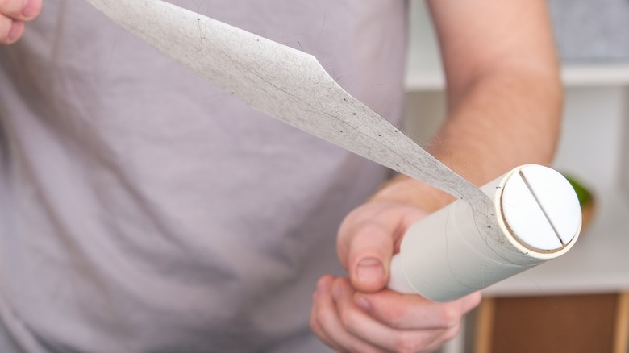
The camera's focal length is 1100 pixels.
Q1. Please determine how far apart the spot at (486, 195) and the lint roller at pixel (484, 258) are.
A1. About 1.4 inches.

Q2. For this image, is the lint roller at pixel (484, 258) less than 50 inches away from the camera?
A2. Yes.

Q3. The spot at (12, 5) or the spot at (486, 195), which one's closer?
A3. The spot at (486, 195).

Q4. Guess how far the spot at (139, 13) is from the lens.
A4. About 22.4 inches.

